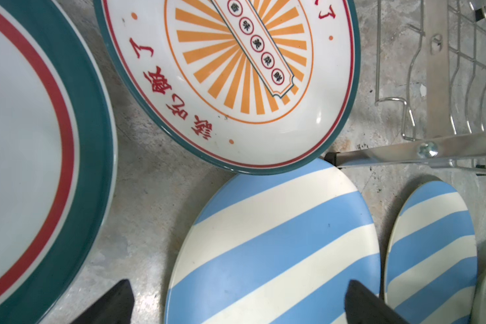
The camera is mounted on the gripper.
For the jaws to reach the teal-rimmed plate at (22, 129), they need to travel 11 cm left, 5 cm up and 5 cm forward.
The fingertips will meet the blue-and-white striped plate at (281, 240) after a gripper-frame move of 4 cm right, 5 cm down and 7 cm forward.
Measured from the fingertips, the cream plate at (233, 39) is 15 cm away.
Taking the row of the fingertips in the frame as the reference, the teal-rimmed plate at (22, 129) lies above it.
